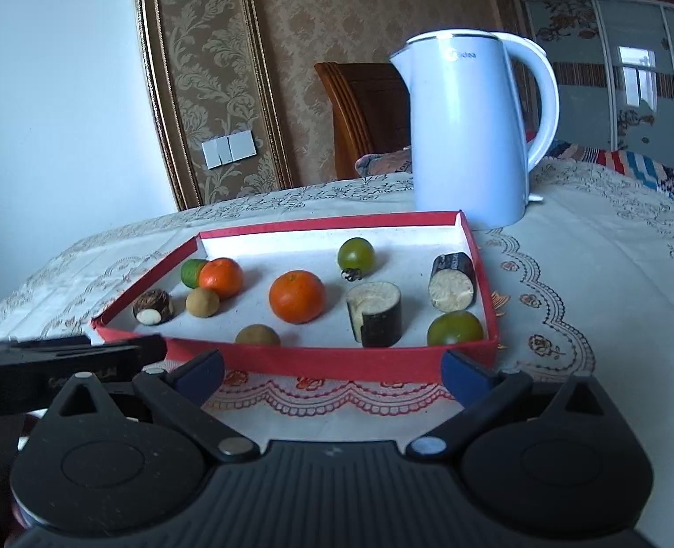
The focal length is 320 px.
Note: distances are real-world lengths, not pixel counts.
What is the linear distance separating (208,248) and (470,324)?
13.16 inches

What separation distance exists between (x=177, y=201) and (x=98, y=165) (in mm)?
309

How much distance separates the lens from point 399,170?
1.028m

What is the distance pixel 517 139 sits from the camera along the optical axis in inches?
12.64

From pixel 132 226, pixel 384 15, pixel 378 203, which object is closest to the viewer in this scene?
pixel 378 203

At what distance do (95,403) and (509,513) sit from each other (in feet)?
0.292

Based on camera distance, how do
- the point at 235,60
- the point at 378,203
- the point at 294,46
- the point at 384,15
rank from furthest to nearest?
the point at 384,15, the point at 294,46, the point at 235,60, the point at 378,203

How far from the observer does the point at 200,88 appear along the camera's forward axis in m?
0.854

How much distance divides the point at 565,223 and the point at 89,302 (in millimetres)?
629

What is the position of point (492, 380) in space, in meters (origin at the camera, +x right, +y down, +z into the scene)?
(0.049, 0.034, 0.093)

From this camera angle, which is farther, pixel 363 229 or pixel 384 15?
pixel 384 15

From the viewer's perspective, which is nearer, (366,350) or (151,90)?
(366,350)

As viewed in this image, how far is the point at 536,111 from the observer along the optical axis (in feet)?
8.511

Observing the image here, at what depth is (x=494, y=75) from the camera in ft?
0.930

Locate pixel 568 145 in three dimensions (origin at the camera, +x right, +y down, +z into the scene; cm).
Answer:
(158.1, -86.7, 170.0)

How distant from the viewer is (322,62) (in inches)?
43.52

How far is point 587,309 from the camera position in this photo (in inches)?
7.79

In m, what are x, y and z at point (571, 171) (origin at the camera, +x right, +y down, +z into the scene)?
(0.473, -0.205, 0.515)

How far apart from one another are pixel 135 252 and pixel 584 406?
618mm

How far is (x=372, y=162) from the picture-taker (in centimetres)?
115.1

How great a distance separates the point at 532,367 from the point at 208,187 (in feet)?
3.366

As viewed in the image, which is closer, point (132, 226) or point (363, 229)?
point (363, 229)

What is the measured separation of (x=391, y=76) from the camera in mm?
1258
